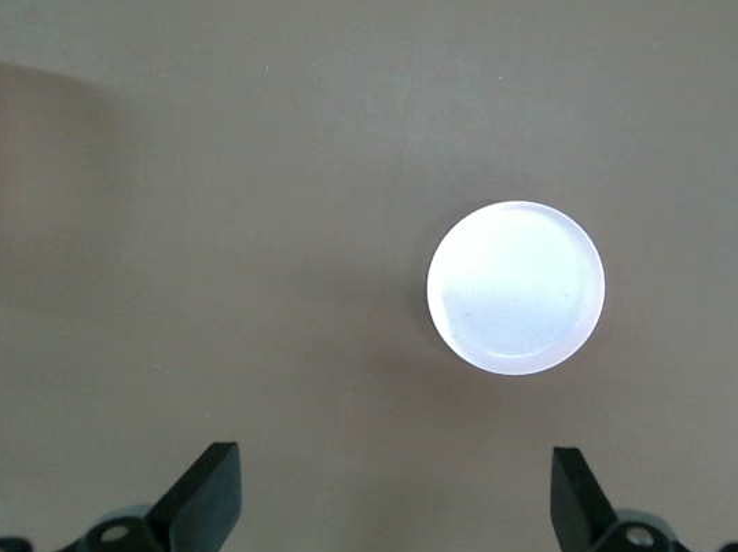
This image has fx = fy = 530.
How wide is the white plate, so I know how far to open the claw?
The real width of the white plate is roughly 0.185 m.
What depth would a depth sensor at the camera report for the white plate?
The white plate appears at a camera distance of 0.566 m.
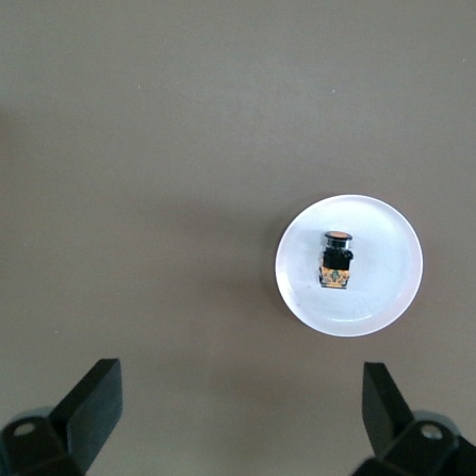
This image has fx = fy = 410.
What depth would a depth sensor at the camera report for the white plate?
The white plate appears at a camera distance of 0.533 m.
